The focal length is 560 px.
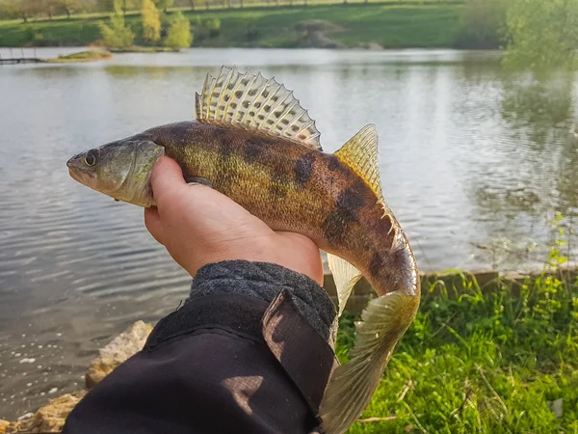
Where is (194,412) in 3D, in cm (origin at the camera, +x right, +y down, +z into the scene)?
(-23, 47, 136)

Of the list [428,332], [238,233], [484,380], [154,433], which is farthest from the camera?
[428,332]

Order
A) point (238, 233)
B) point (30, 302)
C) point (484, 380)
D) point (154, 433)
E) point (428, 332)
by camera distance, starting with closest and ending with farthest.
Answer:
point (154, 433), point (238, 233), point (484, 380), point (428, 332), point (30, 302)

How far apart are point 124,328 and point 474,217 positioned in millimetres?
8091

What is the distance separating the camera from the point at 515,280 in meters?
6.07

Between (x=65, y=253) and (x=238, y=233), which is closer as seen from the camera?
(x=238, y=233)

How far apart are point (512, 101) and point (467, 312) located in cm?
2712

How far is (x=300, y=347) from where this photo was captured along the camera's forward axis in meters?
1.70

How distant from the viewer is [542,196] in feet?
46.0

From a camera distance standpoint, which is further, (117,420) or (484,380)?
(484,380)

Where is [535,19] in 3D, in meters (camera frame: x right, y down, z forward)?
(12.18, -9.75, 27.78)

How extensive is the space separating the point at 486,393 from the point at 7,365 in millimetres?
6122

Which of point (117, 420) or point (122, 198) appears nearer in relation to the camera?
point (117, 420)

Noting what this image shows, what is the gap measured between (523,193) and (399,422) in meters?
11.5

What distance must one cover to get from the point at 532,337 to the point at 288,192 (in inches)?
148

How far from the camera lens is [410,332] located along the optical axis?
18.2ft

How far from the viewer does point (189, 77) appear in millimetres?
42938

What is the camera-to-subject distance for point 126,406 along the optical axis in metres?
1.38

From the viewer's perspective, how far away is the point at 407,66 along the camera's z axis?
5394cm

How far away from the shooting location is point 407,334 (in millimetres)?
5574

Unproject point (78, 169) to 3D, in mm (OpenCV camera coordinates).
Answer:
(-1140, -258, 3039)

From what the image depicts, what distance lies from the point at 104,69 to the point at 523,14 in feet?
130

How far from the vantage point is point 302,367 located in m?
1.67
